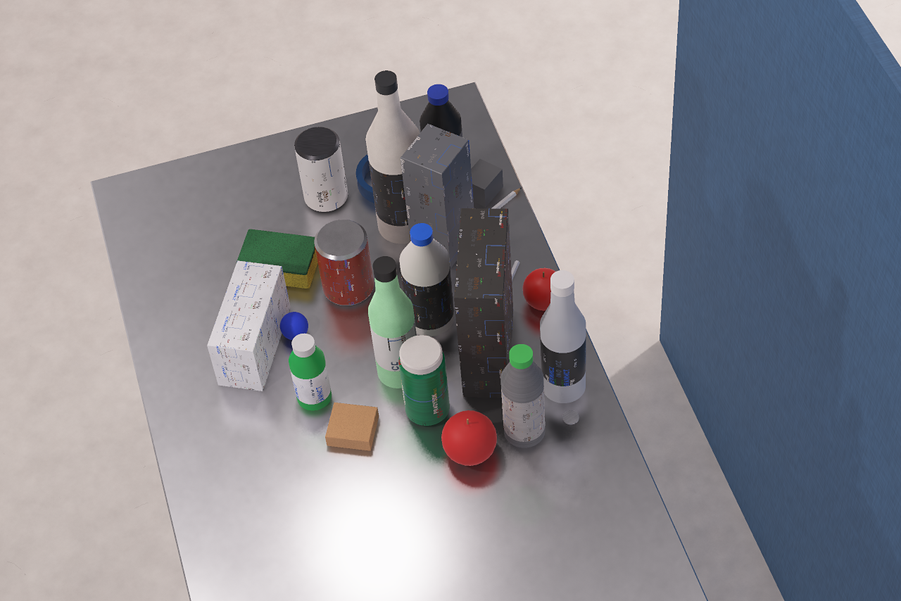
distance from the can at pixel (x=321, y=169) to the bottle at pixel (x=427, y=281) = 28 centimeters
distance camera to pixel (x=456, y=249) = 252 centimeters
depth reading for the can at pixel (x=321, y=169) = 253 centimeters
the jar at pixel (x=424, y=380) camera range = 228 centimeters
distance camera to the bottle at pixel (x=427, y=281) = 236 centimeters
